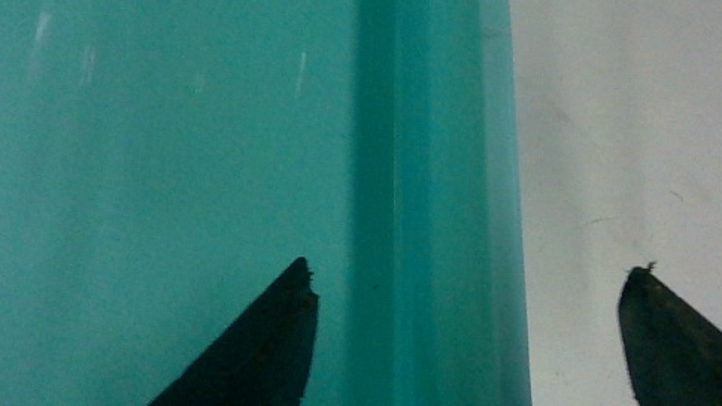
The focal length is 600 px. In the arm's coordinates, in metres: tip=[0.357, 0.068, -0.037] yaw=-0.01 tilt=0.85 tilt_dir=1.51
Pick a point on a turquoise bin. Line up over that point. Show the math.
Turquoise bin: at (217, 33)
Where the gripper would land: (465, 278)
Gap right in the picture ≈ -0.068 m
Gap up in the picture ≈ 0.078 m
Picture right, in the arm's axes = (cos(yaw), sin(yaw)) = (cos(-0.01), sin(-0.01)) = (1.000, -0.010)
Picture up, in the arm's axes = (-sin(yaw), cos(yaw)) = (0.010, 1.000)
Move = gap right * picture right + gap up * picture up = -0.068 * (1.000, -0.010) + 0.078 * (0.010, 1.000) = (-0.067, 0.079) m
Goal = tip + move = (0.357, 0.068) + (-0.067, 0.079) = (0.290, 0.147) m
Length of the move = sqrt((-0.067)^2 + 0.079^2) = 0.104 m
Lined up before the move (within 0.02 m)? 0.104 >= 0.02, so no
